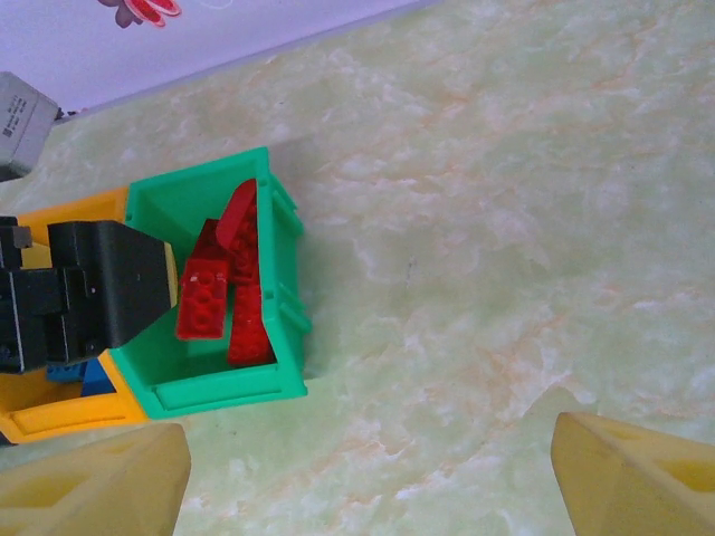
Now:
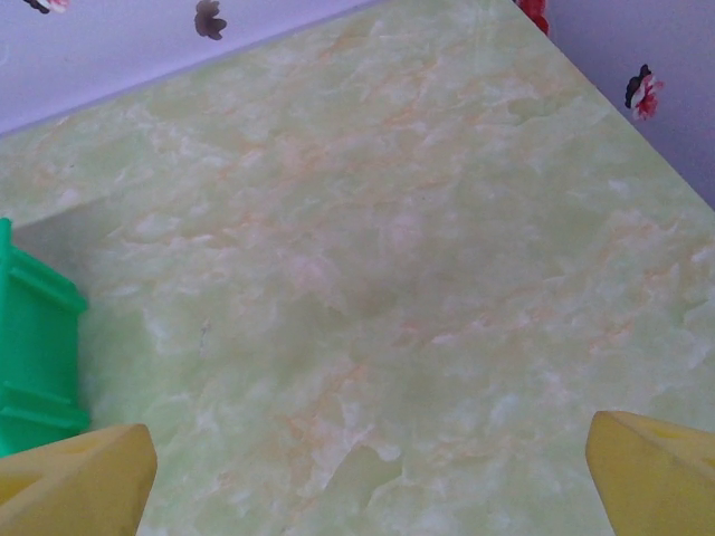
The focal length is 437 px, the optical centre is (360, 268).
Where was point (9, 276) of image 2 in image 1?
[272, 197]
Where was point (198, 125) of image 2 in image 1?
[399, 73]
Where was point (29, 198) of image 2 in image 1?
[246, 129]
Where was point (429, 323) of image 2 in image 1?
[632, 288]
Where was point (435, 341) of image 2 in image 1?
[637, 306]
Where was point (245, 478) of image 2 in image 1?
[448, 395]
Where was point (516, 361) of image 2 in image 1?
out of view
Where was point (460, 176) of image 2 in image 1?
[676, 149]
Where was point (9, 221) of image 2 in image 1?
[265, 150]
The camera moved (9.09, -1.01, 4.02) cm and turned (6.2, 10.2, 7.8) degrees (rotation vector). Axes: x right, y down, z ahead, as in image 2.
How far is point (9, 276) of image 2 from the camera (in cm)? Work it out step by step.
In image 1: (272, 197)
Lens distortion: small
Without the rotation = (272, 197) rotated by (-6.2, -10.2, -7.8) degrees = (183, 261)
Shift in x = 183 - 9 = 174 px
Pixels from centre = 183 - 360 = -177 px
Depth = (focal length × move right - pixels from centre × move ahead) / shift = (437 × 9.09 - (-177) × 4.02) / 174 = (3972.33 - (-711.54)) / 174 = 4683.87 / 174 = 26.9 cm
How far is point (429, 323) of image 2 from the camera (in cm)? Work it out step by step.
In image 1: (632, 288)
Lens distortion: small
Without the rotation = (632, 288) rotated by (-6.2, -10.2, -7.8) degrees = (539, 303)
Shift in x = 539 - 429 = 110 px
Pixels from centre = 539 - 360 = 179 px
Depth = (focal length × move right - pixels from centre × move ahead) / shift = (437 × 9.09 - 179 × 4.02) / 110 = (3972.33 - 719.58) / 110 = 3252.75 / 110 = 29.6 cm
